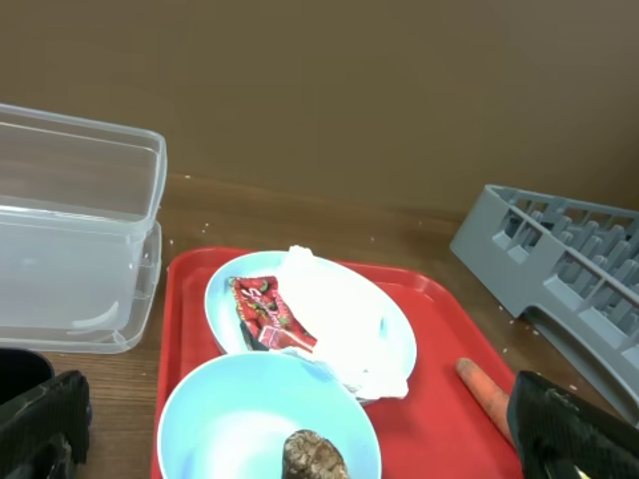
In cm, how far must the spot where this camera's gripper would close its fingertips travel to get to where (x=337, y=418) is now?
19.4

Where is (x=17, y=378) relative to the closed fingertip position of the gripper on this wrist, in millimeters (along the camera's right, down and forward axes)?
(-167, 45, 141)

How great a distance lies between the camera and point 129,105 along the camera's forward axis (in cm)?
53.5

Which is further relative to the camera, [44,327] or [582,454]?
[44,327]

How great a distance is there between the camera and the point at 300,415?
28.0 centimetres

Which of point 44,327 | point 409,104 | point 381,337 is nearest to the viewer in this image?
point 44,327

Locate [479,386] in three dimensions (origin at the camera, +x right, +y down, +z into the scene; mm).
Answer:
(132, 121, 360)

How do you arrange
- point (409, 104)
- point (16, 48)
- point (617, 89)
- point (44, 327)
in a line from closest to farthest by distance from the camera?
point (44, 327)
point (16, 48)
point (409, 104)
point (617, 89)

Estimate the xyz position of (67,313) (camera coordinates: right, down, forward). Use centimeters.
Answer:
(-17.8, 5.2, 29.6)

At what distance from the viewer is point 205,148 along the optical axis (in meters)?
0.582

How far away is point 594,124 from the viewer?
690 mm

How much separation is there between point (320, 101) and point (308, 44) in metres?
0.074

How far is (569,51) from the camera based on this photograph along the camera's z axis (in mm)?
618

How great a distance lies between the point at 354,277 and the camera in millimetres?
445

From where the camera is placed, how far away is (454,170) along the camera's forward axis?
26.84 inches

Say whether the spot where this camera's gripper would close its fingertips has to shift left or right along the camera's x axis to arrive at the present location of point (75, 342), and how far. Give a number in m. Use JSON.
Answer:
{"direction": "left", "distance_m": 0.166}

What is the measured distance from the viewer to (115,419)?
0.854 feet

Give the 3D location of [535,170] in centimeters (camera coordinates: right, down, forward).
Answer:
(35.1, -11.2, 71.3)

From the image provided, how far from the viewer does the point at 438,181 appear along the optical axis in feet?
2.252

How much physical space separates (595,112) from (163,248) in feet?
2.188

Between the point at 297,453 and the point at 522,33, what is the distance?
604 mm

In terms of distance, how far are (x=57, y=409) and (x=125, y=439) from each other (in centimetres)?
20.3

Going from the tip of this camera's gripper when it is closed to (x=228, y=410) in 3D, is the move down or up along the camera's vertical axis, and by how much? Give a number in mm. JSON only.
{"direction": "down", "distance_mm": 73}

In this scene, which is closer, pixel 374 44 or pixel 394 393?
pixel 394 393

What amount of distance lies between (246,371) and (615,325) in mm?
358

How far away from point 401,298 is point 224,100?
13.16 inches

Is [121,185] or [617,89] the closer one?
[121,185]
